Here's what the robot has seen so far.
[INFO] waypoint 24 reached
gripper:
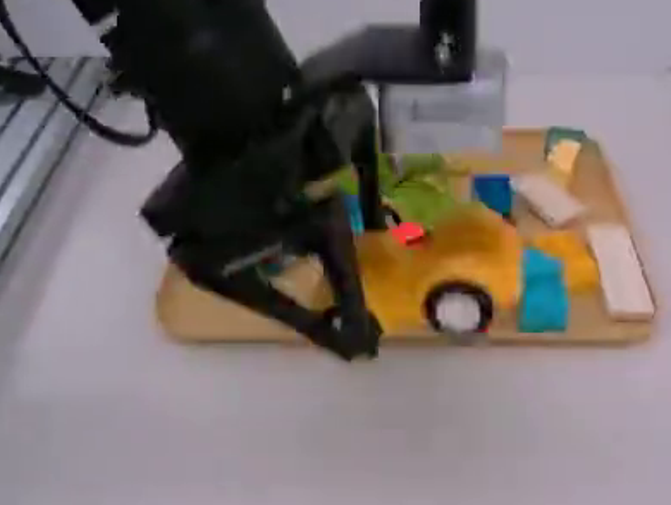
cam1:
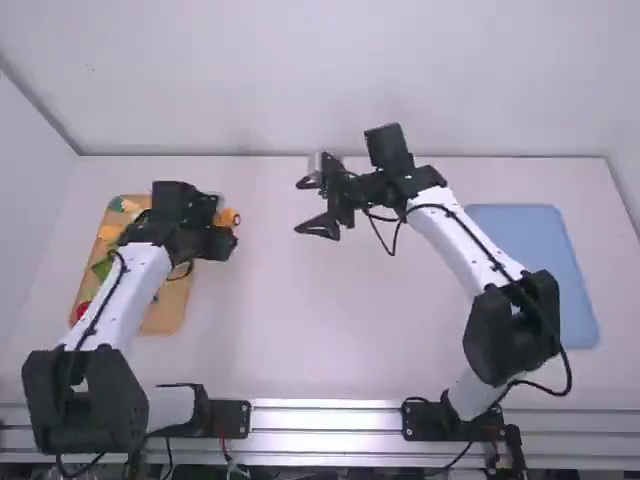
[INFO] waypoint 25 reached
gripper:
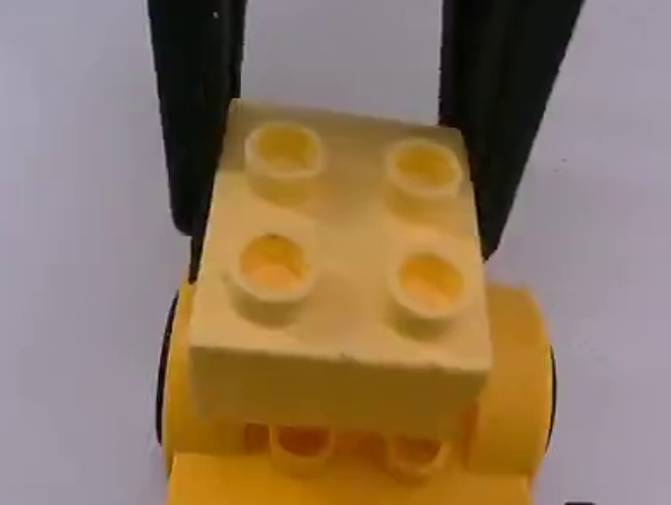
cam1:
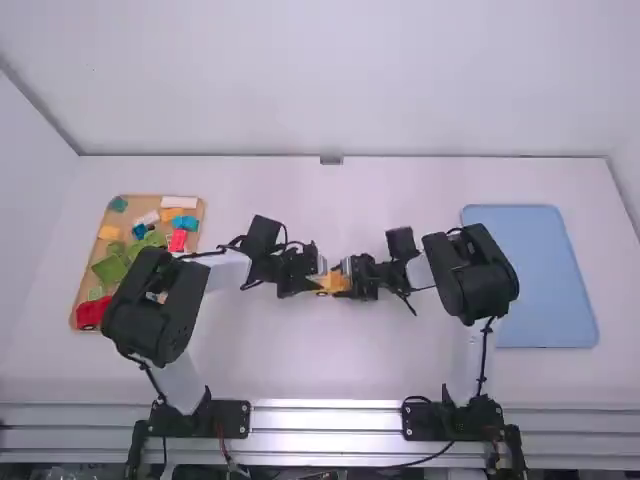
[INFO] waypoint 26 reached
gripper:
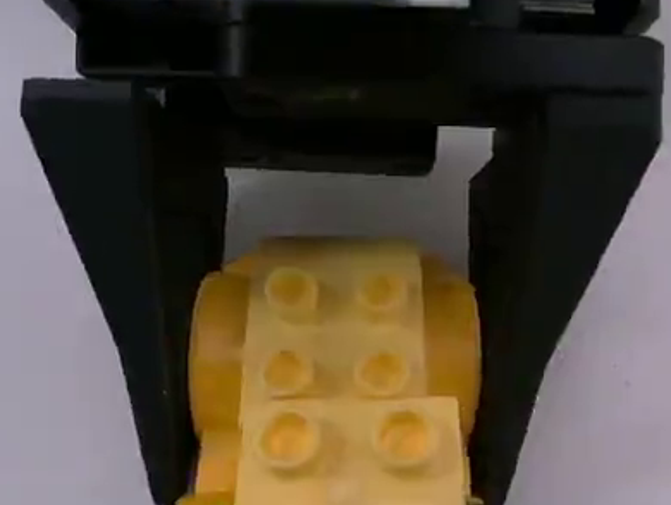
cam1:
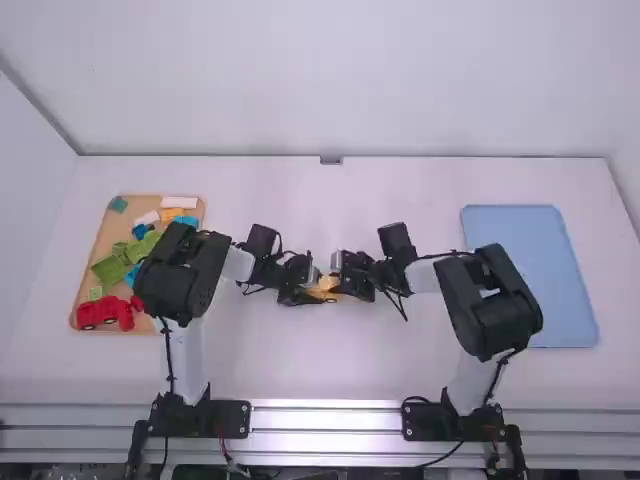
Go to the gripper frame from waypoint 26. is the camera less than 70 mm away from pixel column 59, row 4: no
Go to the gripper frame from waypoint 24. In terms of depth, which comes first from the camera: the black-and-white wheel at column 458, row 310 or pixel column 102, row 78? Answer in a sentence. Of the black-and-white wheel at column 458, row 310 and pixel column 102, row 78, the camera is closer to the black-and-white wheel at column 458, row 310.
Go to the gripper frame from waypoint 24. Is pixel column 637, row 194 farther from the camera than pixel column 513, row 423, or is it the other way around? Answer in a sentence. Comparing pixel column 513, row 423 and pixel column 637, row 194, the more distant object is pixel column 637, row 194.
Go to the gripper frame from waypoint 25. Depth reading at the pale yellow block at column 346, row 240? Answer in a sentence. From the lens, the pale yellow block at column 346, row 240 is about 77 mm away.
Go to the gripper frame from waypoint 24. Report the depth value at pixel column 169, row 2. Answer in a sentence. As far as I can tell, pixel column 169, row 2 is 226 mm from the camera.
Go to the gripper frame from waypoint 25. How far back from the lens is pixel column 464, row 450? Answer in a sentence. As far as I can tell, pixel column 464, row 450 is 94 mm from the camera.
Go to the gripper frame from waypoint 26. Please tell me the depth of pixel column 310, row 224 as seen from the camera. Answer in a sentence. The range from the camera to pixel column 310, row 224 is 184 mm.
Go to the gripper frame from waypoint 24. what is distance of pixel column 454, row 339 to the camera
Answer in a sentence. The distance between the lens and pixel column 454, row 339 is 486 mm.
